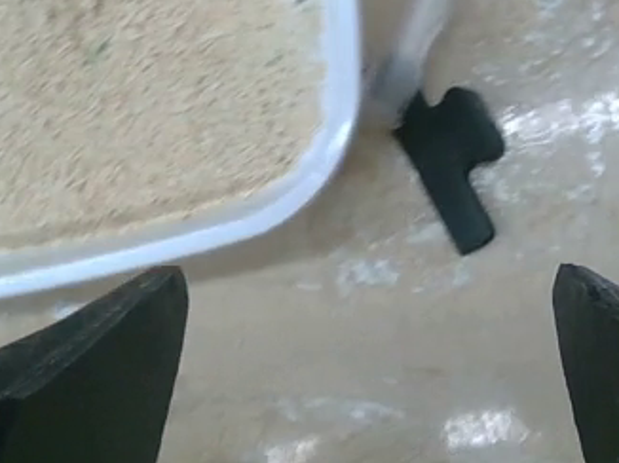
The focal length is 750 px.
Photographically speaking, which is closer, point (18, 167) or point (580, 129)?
point (580, 129)

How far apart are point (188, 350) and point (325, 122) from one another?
0.134 metres

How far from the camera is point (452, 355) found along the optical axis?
349 millimetres

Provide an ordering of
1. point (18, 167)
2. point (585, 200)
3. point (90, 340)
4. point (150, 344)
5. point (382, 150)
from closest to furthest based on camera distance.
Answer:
point (90, 340)
point (150, 344)
point (585, 200)
point (382, 150)
point (18, 167)

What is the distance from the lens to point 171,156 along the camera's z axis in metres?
0.378

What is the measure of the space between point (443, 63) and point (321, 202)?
8.9 centimetres

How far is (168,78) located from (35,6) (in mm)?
81

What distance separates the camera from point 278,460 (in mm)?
373

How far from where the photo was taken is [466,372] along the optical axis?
34.8 centimetres

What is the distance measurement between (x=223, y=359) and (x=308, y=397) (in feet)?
0.155

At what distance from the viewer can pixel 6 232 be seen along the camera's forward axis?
404 millimetres

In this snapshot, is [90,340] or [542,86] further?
[542,86]

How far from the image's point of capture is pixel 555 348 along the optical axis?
0.336m

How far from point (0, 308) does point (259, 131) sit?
0.172 meters

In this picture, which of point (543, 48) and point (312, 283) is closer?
point (543, 48)

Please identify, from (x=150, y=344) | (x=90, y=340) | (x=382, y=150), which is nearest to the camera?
(x=90, y=340)

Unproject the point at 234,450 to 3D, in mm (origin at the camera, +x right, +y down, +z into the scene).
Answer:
(-36, 108, 380)

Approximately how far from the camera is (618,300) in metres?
0.117

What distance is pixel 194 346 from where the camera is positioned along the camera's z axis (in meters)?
0.384

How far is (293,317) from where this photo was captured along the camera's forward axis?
1.214 feet

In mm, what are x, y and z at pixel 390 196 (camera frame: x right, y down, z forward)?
(39, -17, 356)

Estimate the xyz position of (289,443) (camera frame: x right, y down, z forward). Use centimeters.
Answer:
(-0.9, 10.3, 37.2)

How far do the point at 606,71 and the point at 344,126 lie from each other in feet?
0.445
